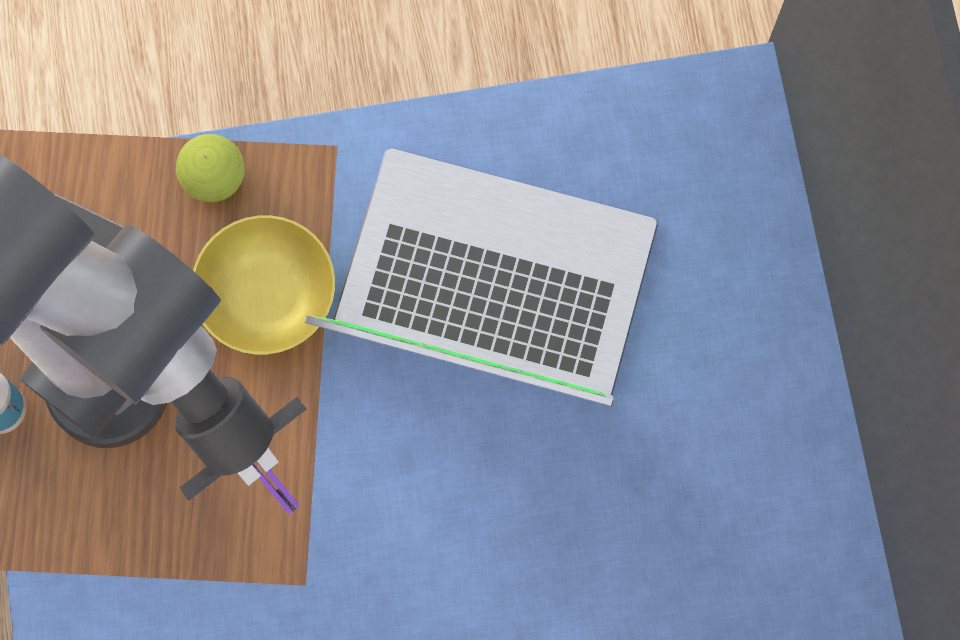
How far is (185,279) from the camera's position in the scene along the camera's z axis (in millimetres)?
1564

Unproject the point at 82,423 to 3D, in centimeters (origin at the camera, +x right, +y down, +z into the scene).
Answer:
(-41.1, 10.7, 198.9)

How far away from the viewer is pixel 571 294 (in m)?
2.15

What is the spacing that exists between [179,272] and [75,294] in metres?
0.09

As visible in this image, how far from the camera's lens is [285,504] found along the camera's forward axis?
174.2cm

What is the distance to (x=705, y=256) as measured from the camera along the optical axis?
217.9cm

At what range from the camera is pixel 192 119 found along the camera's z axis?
285.6 centimetres

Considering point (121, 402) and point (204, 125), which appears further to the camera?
point (204, 125)

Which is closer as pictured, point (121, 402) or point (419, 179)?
point (121, 402)

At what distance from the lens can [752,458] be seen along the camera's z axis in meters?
2.12

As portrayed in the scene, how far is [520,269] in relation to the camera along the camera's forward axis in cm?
216.1

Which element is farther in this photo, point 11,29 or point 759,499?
point 11,29

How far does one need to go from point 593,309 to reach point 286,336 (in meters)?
0.34

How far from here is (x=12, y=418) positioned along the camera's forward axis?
2.10 meters

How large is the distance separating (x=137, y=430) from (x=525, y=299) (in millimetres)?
452

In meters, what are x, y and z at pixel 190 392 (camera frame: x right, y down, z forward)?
(-0.246, 0.062, 1.631)

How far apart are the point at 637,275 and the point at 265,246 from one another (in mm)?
421
